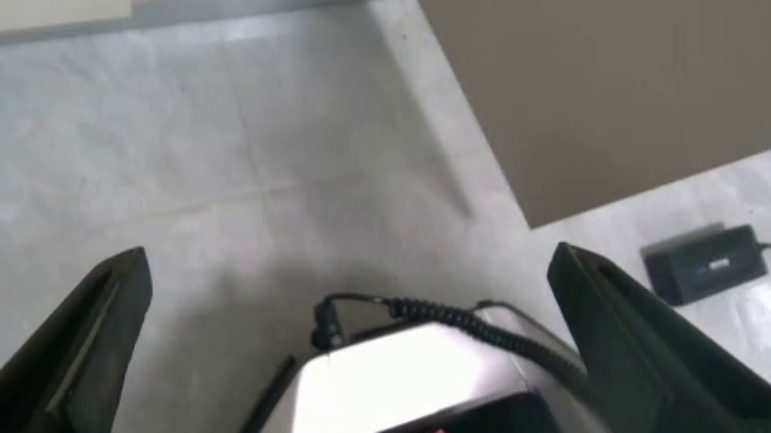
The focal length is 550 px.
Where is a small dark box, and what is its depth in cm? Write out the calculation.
Position in the image: (705, 256)
Edges: (650, 280), (760, 243)
Size in pixels = sqrt((760 - 650)^2 + (280 - 243)^2) = 116 px
Real size ≈ 19.9 cm
Depth = focal length * real size / size in pixels = 550 * 19.9 / 116 = 94.4 cm
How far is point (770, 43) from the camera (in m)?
0.417
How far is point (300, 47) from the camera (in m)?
0.828
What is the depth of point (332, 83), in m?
0.834
